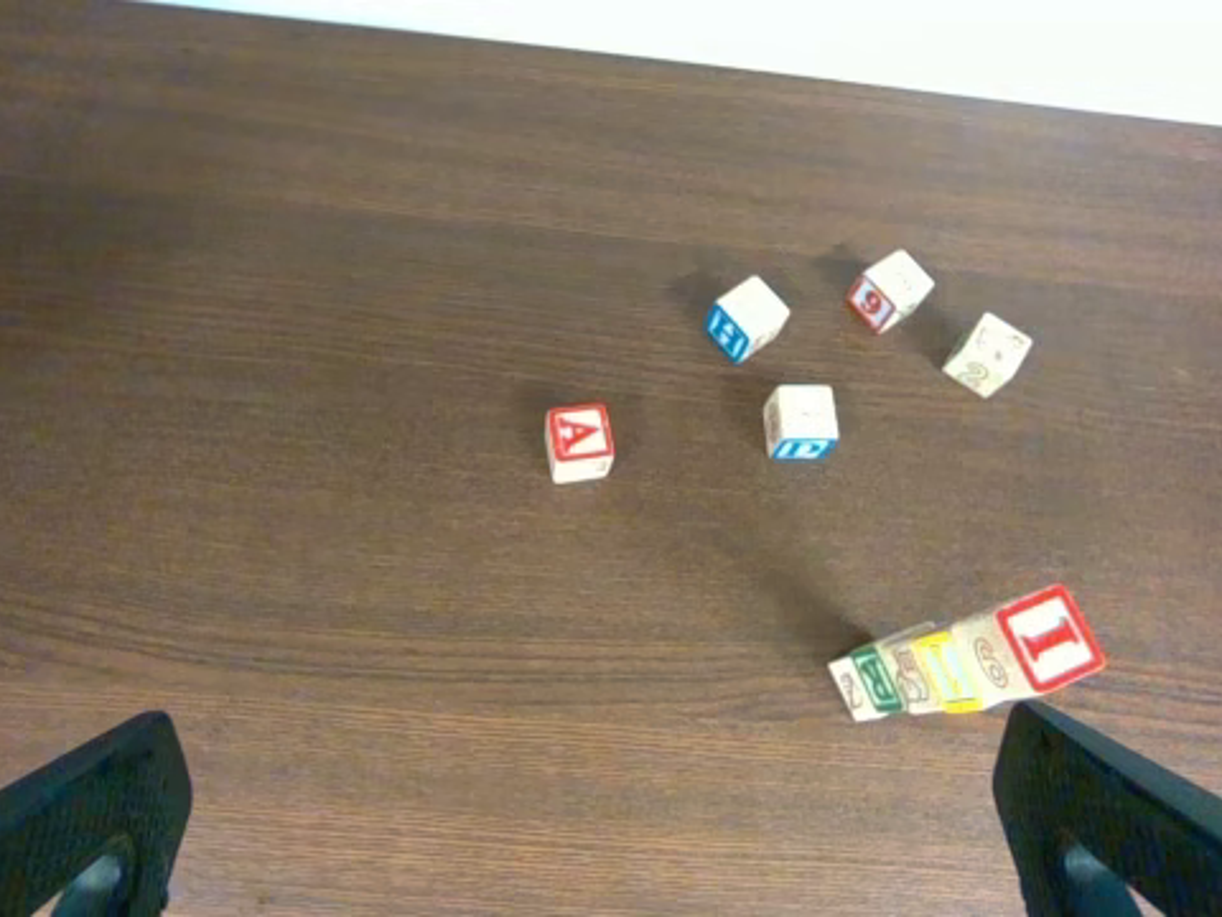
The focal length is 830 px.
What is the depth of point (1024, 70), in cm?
54.8
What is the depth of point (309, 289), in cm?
46.9
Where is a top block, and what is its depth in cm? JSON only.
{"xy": [752, 314], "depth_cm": 45.2}
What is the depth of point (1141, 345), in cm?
50.7
